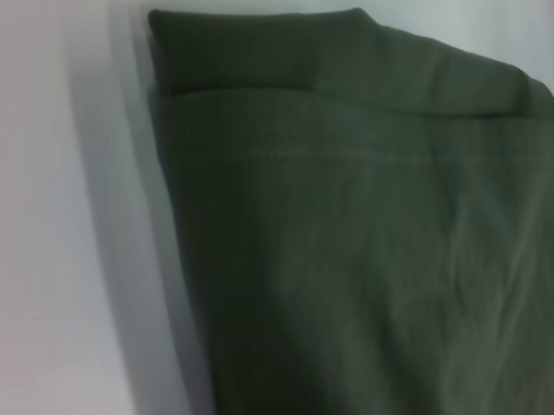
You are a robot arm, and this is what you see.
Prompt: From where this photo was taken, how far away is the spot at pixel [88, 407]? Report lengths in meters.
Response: Estimated at 0.205 m.

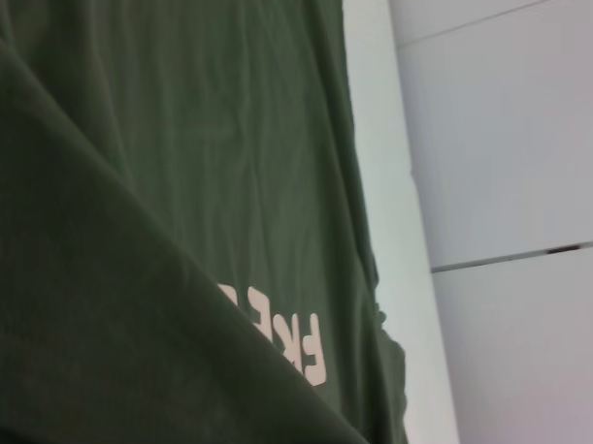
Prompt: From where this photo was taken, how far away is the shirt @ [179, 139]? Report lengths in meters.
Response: Estimated at 0.287 m.

